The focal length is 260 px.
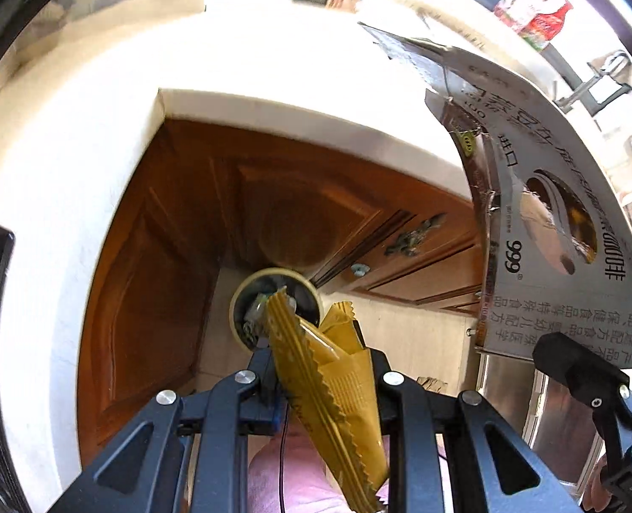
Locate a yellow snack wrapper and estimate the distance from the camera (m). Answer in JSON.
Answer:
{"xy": [337, 392], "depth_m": 0.065}

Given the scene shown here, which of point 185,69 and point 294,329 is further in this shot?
point 185,69

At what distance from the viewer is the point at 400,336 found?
96.7 cm

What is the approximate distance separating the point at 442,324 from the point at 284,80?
3.658 ft

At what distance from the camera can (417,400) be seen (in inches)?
2.50

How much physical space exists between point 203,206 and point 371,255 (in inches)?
13.81

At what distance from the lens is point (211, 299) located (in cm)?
80.3

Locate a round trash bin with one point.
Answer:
(251, 302)

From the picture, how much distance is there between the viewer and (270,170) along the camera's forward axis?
31.3 cm

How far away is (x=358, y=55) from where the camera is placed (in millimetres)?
229

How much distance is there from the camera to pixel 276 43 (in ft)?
0.678

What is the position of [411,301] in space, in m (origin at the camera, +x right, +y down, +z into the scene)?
(0.360, 0.168, 0.923)

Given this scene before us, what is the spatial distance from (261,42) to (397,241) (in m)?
0.379

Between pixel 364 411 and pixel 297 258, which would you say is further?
pixel 297 258

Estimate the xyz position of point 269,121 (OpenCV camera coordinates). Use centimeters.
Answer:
(-4.5, -13.2, 22.7)

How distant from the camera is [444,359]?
987mm

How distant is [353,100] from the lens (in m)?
0.200

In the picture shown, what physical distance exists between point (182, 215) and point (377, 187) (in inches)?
11.44

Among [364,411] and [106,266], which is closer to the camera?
[364,411]
